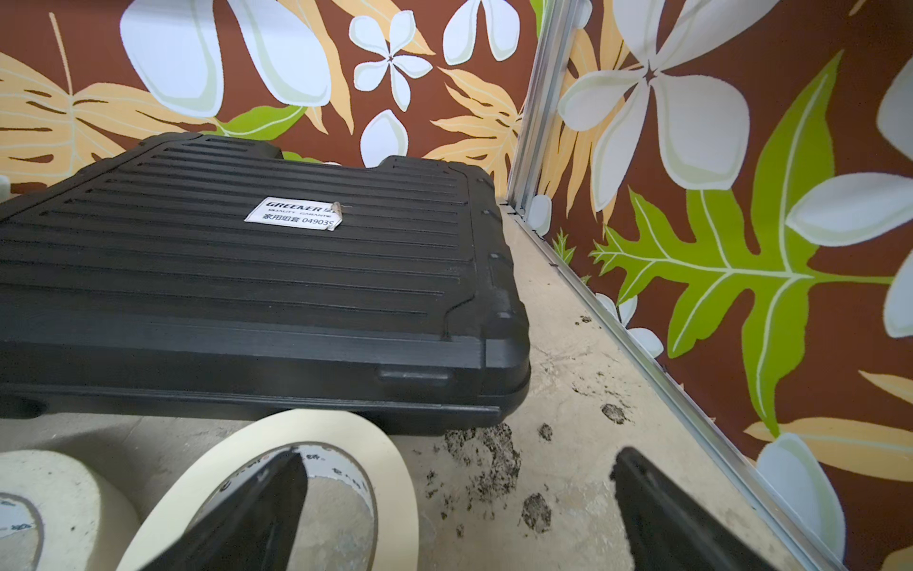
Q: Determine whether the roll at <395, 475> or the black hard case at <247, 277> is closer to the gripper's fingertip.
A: the roll
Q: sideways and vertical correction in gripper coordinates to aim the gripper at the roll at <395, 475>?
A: left by 2.9 cm / down by 6.0 cm
